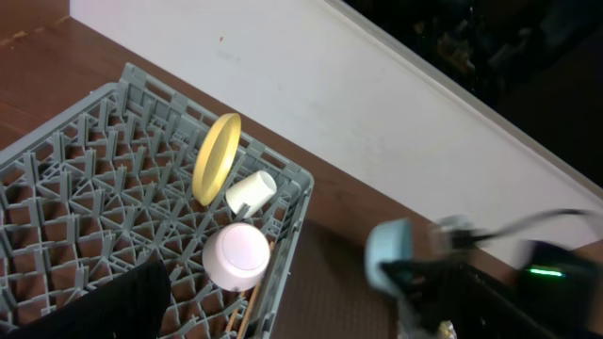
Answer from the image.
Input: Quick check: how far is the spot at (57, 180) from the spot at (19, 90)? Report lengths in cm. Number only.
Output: 23.0
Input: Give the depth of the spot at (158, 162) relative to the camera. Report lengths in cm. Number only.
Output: 63.9
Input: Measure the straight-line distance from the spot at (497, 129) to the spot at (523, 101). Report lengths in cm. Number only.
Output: 15.3
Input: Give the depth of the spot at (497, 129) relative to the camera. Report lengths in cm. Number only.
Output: 75.8
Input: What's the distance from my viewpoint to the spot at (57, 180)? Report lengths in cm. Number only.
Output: 51.0
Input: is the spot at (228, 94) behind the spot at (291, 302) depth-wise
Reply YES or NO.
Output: YES.
